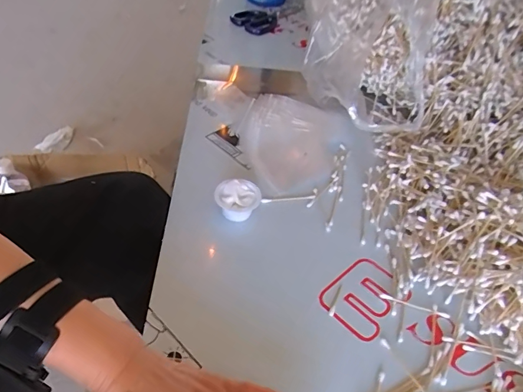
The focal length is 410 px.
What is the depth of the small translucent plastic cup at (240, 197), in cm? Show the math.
Opposite edges: (214, 200), (262, 200)
Actual span ~ 5.8 cm
Span in pixels = 262 - 214 = 48 px
Depth = focal length * actual span / span in pixels = 410 * 5.8 / 48 = 49.5 cm
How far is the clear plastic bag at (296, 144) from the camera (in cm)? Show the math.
Opposite edges: (236, 130), (342, 130)
Actual span ~ 15.2 cm
Span in pixels = 342 - 236 = 106 px
Depth = focal length * actual span / span in pixels = 410 * 15.2 / 106 = 58.8 cm
